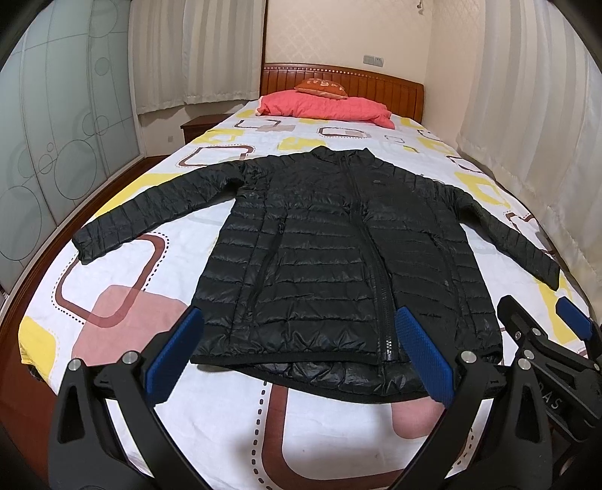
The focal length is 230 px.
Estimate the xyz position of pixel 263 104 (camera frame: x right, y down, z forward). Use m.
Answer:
(-0.232, -0.865, 1.245)

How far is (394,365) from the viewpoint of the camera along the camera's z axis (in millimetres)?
222

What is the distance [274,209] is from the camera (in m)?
0.44

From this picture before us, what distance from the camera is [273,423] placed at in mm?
193

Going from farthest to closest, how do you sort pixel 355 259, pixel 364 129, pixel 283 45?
pixel 283 45
pixel 364 129
pixel 355 259

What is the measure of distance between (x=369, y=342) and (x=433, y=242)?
261 millimetres

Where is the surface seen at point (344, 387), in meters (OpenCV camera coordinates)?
(0.048, 0.160, 0.217)

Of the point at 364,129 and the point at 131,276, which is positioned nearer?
the point at 131,276

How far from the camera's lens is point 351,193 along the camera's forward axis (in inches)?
20.12

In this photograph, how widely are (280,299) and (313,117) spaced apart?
48.67 inches

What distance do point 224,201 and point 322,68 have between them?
159.3 cm

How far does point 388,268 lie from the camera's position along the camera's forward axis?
326 millimetres

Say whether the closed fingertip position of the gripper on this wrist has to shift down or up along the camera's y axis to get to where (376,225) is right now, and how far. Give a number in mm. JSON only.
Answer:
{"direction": "up", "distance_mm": 70}

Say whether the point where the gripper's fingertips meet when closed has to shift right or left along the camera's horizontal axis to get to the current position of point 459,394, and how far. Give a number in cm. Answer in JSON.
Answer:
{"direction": "right", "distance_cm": 4.6}

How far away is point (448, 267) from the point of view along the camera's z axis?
35.6 cm

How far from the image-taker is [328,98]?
49.04 inches

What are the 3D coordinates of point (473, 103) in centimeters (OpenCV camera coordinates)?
(87.7, -71.2, 75.8)

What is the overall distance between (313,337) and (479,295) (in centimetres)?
31.2

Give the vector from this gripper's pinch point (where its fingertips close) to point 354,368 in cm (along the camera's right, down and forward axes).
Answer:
(6.0, 10.7, 9.8)

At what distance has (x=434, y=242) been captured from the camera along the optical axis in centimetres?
39.6

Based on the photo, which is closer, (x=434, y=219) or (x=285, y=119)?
(x=434, y=219)

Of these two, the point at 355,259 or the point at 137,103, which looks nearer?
the point at 355,259

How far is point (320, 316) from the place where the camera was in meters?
0.27

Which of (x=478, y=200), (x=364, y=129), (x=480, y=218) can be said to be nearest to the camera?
(x=480, y=218)

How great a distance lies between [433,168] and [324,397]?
86.1 cm

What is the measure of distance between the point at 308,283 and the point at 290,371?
0.12 metres

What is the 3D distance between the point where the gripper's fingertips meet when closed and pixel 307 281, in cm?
18.5
